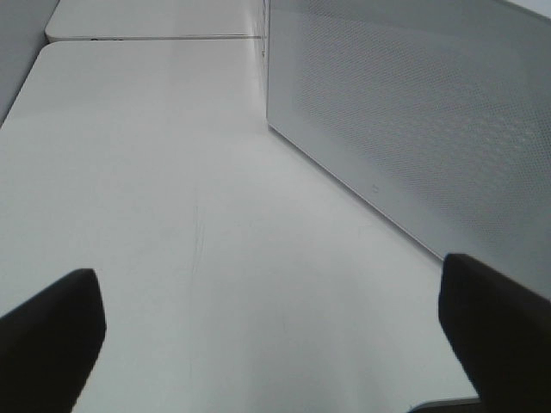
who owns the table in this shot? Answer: Can't tell from the photo.
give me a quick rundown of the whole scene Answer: A wrist-style camera looks down at a pale, mostly bare surface, with dark gripper fingers showing at the lower left and lower right. A grey panel with a fine dotted texture runs along the upper right, and a thin dark seam crosses the surface near the top.
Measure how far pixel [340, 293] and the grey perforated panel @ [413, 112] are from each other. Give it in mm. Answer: 180 mm
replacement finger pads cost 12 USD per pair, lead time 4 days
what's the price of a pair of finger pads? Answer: 12 USD per pair
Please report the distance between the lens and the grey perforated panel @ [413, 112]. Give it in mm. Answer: 359 mm
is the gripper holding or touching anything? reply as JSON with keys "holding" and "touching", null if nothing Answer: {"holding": null, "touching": null}
